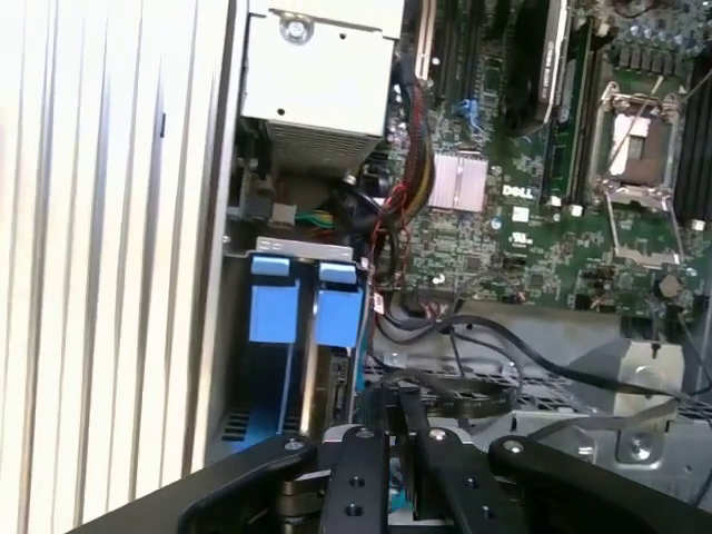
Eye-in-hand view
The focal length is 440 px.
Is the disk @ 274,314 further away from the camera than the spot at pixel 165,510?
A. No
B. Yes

B.

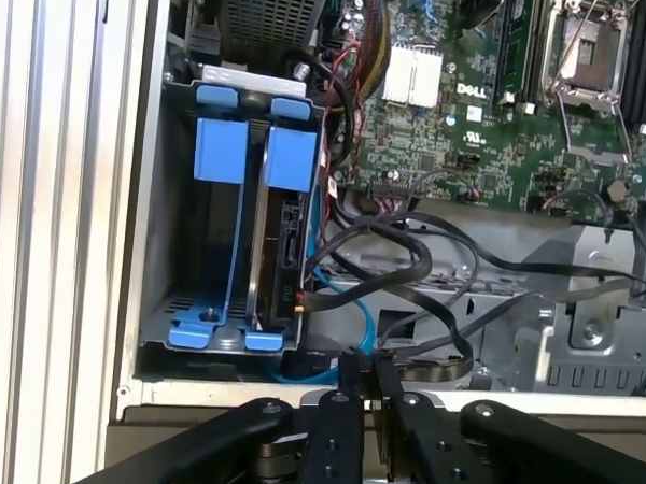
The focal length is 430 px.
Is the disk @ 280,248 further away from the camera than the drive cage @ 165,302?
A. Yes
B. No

B.

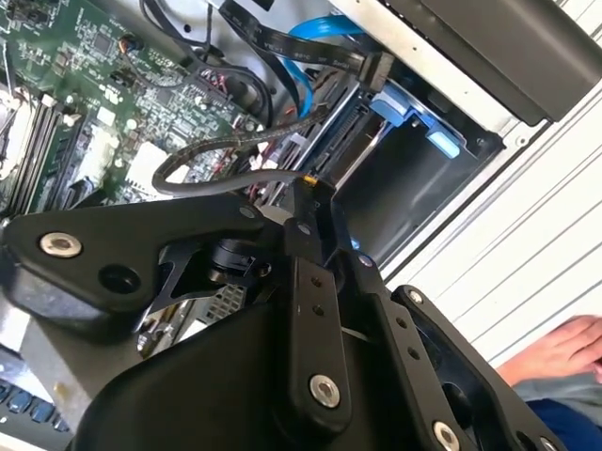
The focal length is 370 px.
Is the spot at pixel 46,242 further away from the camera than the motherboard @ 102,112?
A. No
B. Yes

A.

